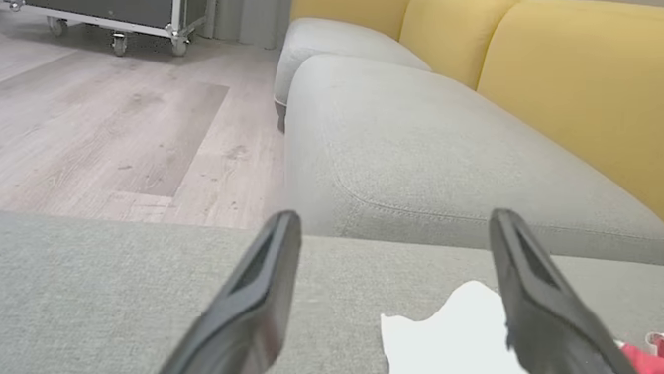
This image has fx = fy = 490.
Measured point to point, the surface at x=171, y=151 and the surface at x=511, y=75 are 1.0 m apart.
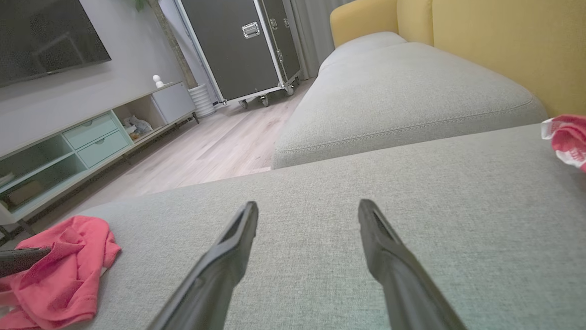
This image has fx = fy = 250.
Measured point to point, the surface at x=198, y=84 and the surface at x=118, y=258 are 3.4 m apart.
